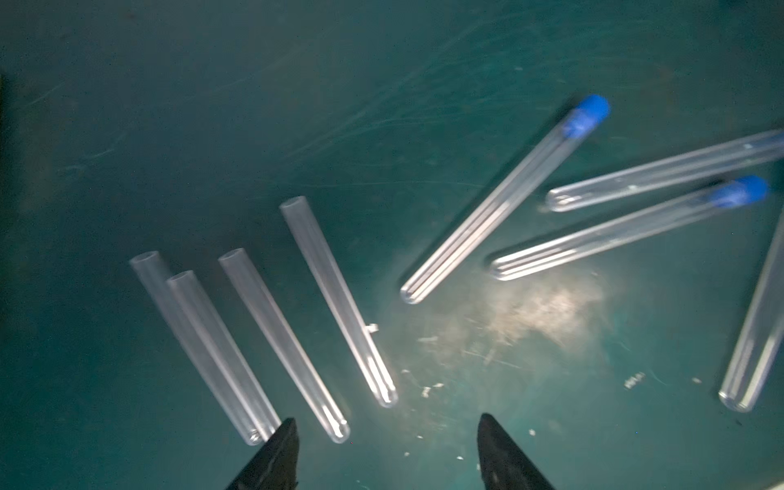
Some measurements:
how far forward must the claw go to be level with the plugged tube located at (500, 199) About 0.114 m.
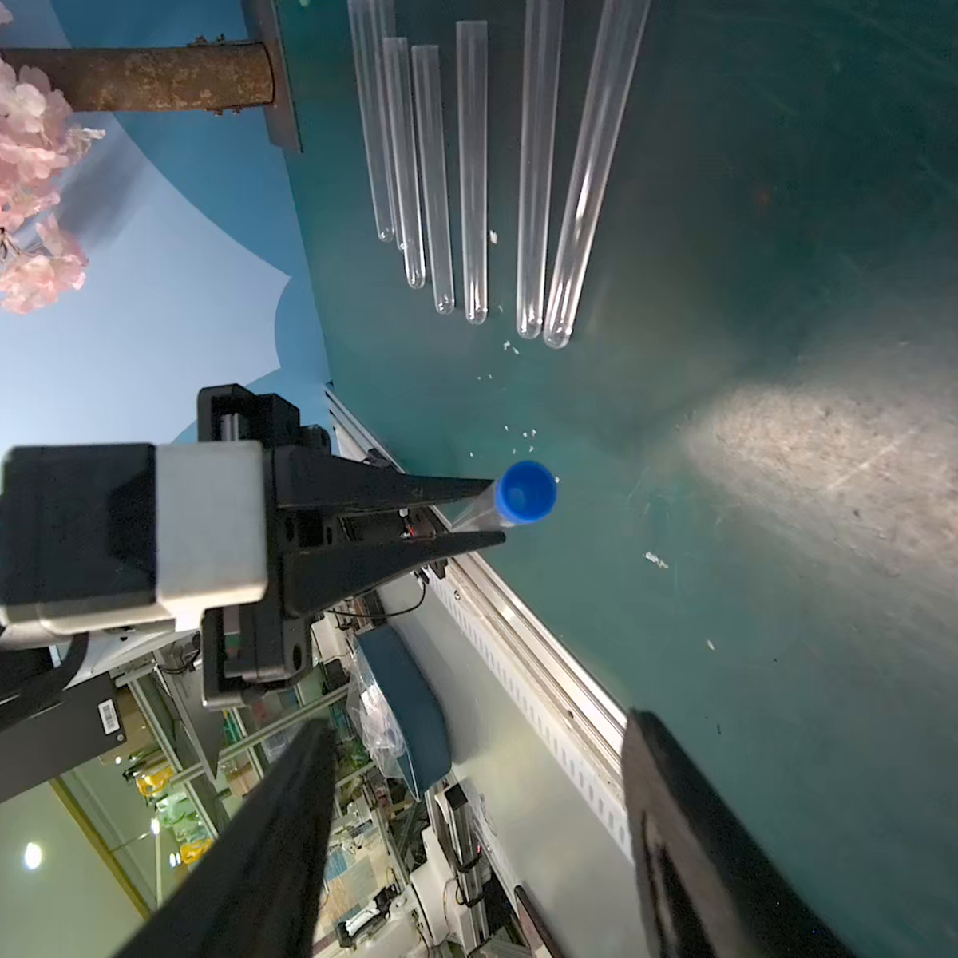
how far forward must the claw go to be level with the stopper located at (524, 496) About 0.091 m.
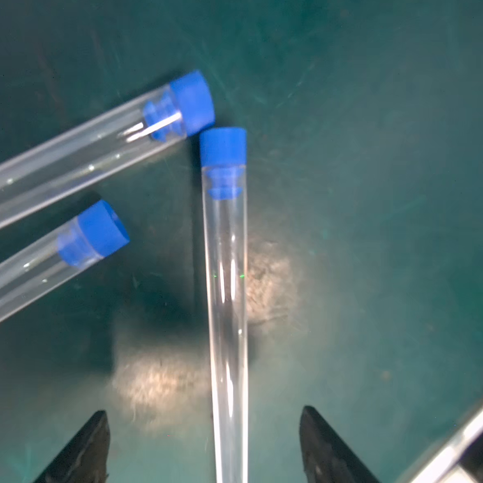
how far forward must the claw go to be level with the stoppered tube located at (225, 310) About 0.030 m.
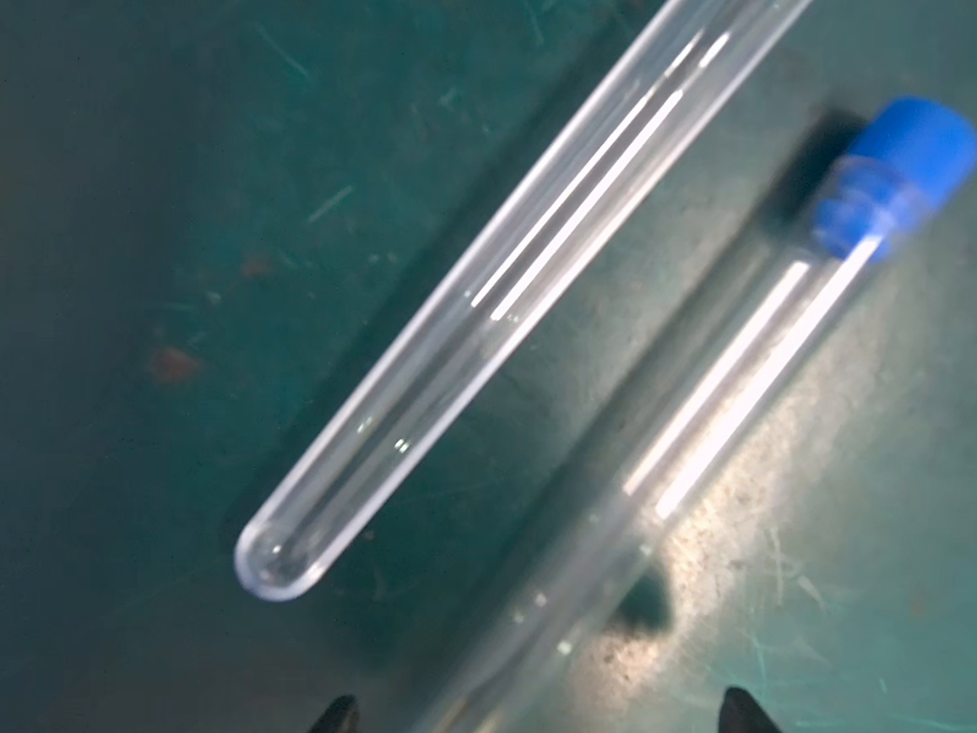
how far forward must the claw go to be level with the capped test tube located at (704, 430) About 0.023 m.
